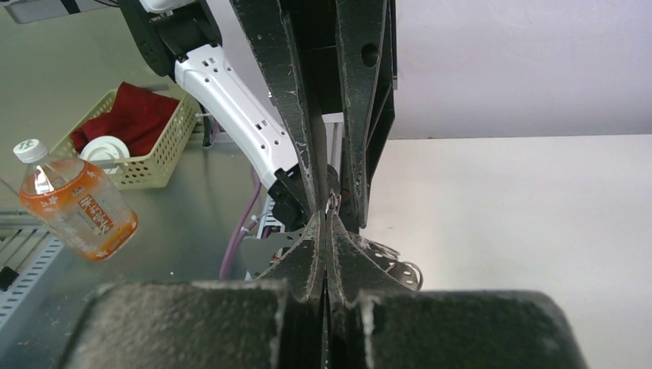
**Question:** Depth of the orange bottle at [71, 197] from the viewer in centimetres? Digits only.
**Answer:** 44.5

